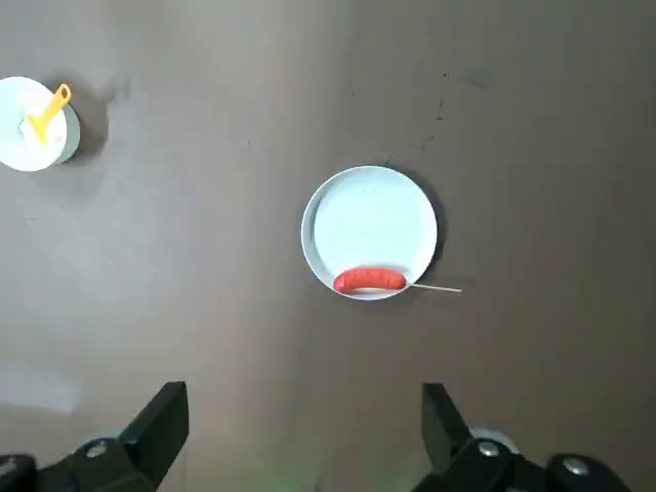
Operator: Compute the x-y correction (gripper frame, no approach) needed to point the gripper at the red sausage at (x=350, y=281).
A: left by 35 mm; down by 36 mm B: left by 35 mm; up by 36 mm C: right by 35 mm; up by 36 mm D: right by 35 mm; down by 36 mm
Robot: D: right by 35 mm; down by 36 mm
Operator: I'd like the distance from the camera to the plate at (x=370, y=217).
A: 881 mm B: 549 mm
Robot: B: 549 mm
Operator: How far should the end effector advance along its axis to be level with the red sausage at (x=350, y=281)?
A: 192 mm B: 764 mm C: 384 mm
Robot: C: 384 mm
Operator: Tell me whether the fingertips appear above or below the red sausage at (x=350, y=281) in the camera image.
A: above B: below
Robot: B: below
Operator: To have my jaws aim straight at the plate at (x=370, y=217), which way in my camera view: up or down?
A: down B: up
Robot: B: up
